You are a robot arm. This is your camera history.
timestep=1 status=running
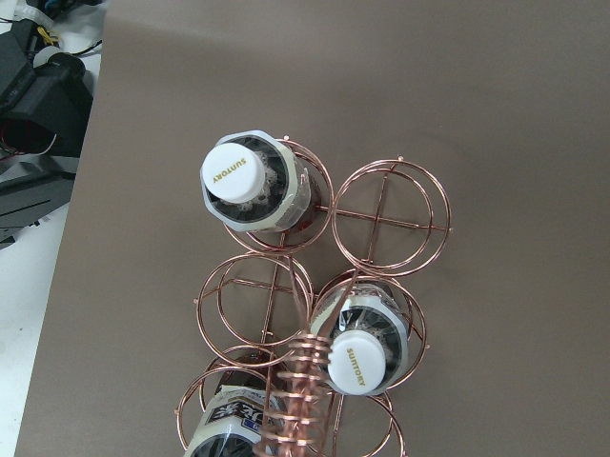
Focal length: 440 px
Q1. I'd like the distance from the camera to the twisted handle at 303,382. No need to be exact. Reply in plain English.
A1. The camera is 0.27 m from the twisted handle at 303,382.

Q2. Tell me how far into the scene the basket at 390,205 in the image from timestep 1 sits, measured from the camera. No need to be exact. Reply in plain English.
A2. That's 0.44 m.

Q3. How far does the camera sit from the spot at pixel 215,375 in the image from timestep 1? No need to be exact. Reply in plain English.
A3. I'd say 0.45 m.

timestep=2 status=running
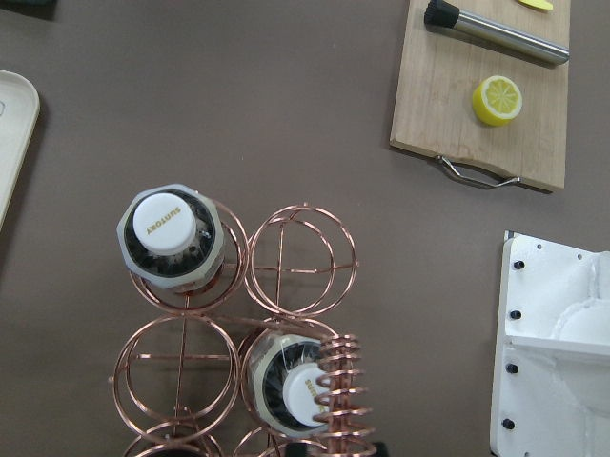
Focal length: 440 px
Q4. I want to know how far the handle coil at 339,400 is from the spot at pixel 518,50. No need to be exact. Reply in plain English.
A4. They're about 0.54 m apart.

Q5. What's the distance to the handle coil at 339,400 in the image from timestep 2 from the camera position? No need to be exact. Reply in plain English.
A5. Roughly 0.26 m.

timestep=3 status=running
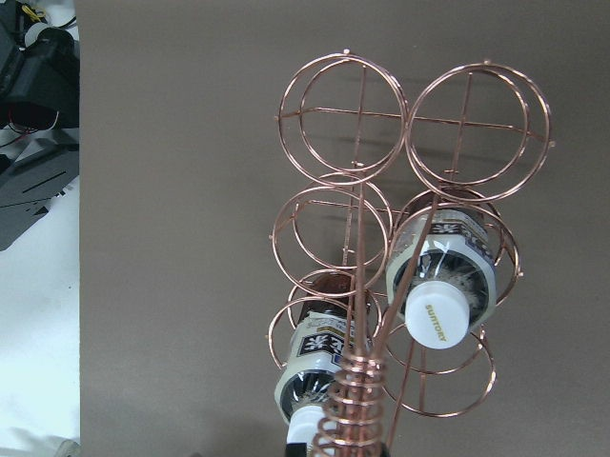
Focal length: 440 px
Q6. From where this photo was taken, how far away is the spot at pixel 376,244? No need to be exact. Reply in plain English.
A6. Close to 0.46 m.

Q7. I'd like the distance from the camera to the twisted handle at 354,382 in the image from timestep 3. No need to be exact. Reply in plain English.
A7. 0.20 m.

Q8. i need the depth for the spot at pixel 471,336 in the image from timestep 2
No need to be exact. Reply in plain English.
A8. Depth: 0.51 m.

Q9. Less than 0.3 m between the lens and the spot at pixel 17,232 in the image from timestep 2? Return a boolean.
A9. false

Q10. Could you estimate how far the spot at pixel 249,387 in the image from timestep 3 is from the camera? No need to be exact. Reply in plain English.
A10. 0.51 m.

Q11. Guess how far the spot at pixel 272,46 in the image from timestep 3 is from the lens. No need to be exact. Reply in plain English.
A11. The spot at pixel 272,46 in the image from timestep 3 sits about 0.44 m away.

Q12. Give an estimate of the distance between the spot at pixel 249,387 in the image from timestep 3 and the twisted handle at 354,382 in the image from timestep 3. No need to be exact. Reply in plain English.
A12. Roughly 0.35 m.

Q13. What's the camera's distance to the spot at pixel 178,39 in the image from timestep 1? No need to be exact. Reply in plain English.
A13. It's about 0.45 m away.

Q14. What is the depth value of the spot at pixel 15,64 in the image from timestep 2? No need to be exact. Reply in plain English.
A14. Roughly 0.46 m from the viewpoint.

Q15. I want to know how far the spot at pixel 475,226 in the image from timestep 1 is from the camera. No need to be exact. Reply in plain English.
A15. 0.43 m or so.

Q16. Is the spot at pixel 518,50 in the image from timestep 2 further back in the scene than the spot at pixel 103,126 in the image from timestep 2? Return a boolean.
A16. true

